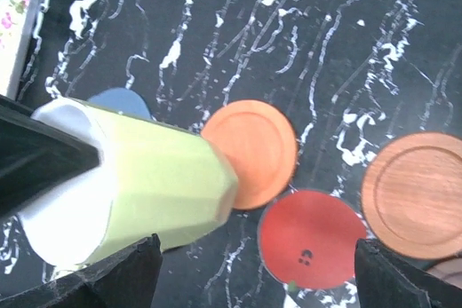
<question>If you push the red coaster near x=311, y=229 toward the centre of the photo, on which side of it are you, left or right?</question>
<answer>right</answer>
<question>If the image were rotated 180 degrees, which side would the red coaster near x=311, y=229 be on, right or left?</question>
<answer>left</answer>
